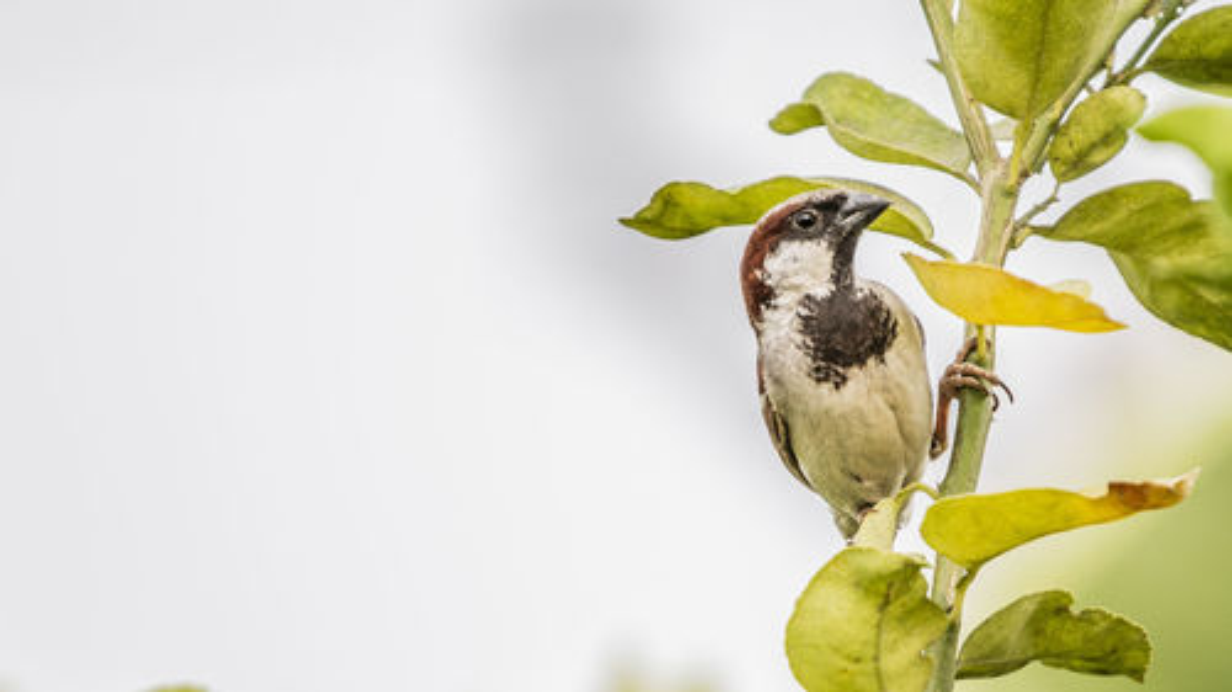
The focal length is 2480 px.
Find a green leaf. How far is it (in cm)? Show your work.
Pixel: (757, 200)
Edge pixels: (622, 220), (922, 210)
Span in the image = sqrt((922 - 622)**2 + (220 - 210)**2) = 300 px
Actual span ~ 6.2 cm
Depth = focal length * actual span / span in the image = 2480 * 6.2 / 300 = 51.3 cm
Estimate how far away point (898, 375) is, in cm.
73.7
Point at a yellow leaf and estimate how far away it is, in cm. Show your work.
Pixel: (1036, 515)
Edge pixels: (922, 535), (1191, 488)
Span in the image = sqrt((1191 - 922)**2 + (535 - 488)**2) = 273 px
Actual span ~ 4.8 cm
Depth = focal length * actual span / span in the image = 2480 * 4.8 / 273 = 43.6 cm
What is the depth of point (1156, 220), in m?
0.477
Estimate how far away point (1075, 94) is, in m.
0.490
